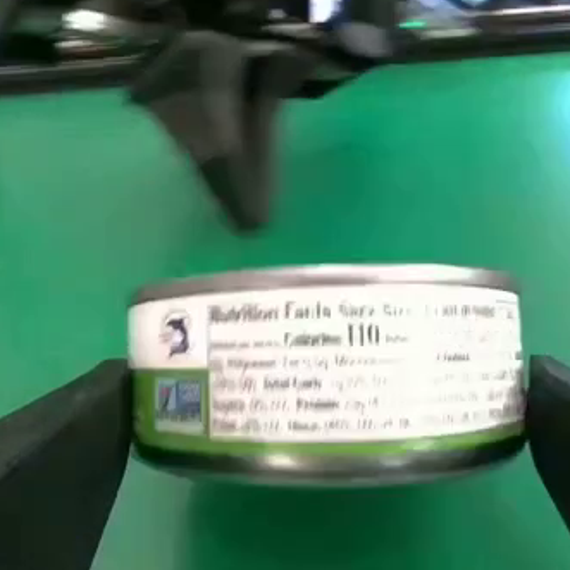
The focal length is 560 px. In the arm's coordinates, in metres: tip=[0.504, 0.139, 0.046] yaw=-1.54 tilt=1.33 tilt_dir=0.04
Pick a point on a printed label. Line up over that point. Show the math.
Printed label: at (331, 374)
Going straight down, the gripper lands at: (331, 542)
Gap right in the picture ~ 0.000 m
Gap up in the picture ~ -0.016 m, after correcting for the viewing angle (in raw pixels, the point is above the landing spot)
Picture right, in the arm's axes = (cos(yaw), sin(yaw)) = (cos(-1.54), sin(-1.54)) = (0.031, -1.000)
Picture up, in the arm's axes = (-sin(yaw), cos(yaw)) = (1.000, 0.031)
Move = gap right * picture right + gap up * picture up = 0.000 * (0.031, -1.000) + (-0.016) * (1.000, 0.031) = (-0.016, 0.000) m
Target = tip + move = (0.504, 0.139) + (-0.016, 0.000) = (0.488, 0.139) m
Distance to move = sqrt((-0.016)**2 + 0.000**2) = 0.016 m
Lined up before the move (within 0.02 m)? 0.016 < 0.02, so yes
